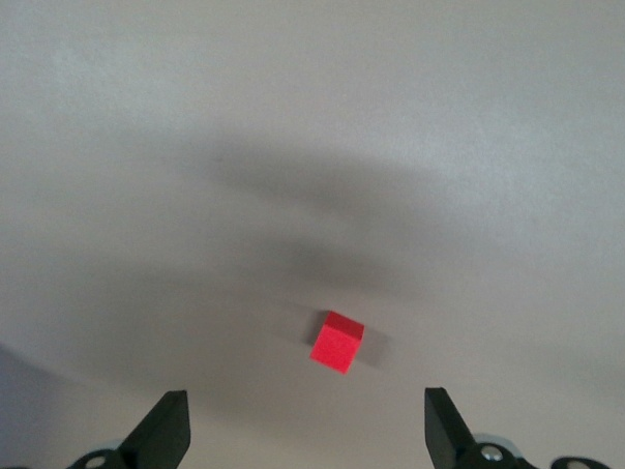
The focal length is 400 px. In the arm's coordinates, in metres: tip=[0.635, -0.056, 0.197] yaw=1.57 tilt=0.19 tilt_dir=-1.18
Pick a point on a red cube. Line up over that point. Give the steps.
Red cube: at (336, 346)
Spot straight below the gripper: (358, 275)
Error right in the picture ≈ -0.016 m
Error up in the picture ≈ -0.056 m
Picture right, in the arm's axes = (cos(yaw), sin(yaw)) = (cos(1.57), sin(1.57)) = (0.001, 1.000)
Picture up, in the arm's axes = (-sin(yaw), cos(yaw)) = (-1.000, 0.001)
Move = error right × picture right + error up × picture up = -0.016 × (0.001, 1.000) + (-0.056) × (-1.000, 0.001) = (0.056, -0.016) m
Goal = tip + move = (0.635, -0.056) + (0.056, -0.016) = (0.691, -0.072) m
Length of the move = √(0.056² + (-0.016)²) = 0.058 m
Lined up before moving (within 0.02 m)? 0.058 ≥ 0.02, so no
